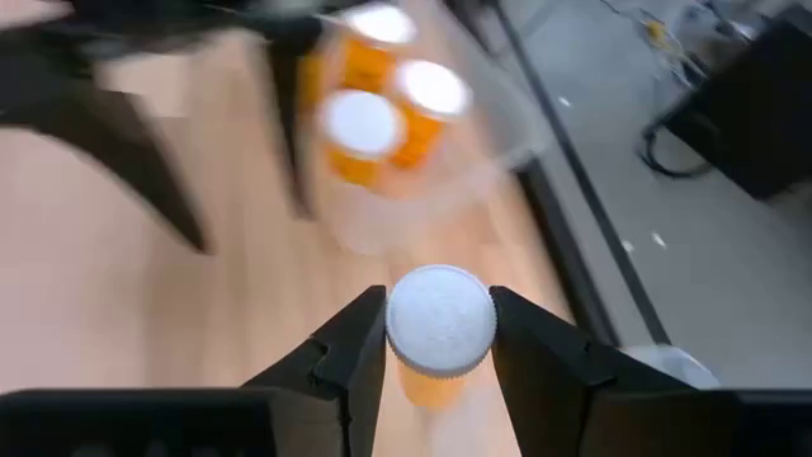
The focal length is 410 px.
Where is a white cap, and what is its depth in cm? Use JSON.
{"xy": [440, 317], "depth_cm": 9.1}
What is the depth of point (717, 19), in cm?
232.2
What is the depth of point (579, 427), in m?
0.063
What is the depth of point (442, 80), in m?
0.266
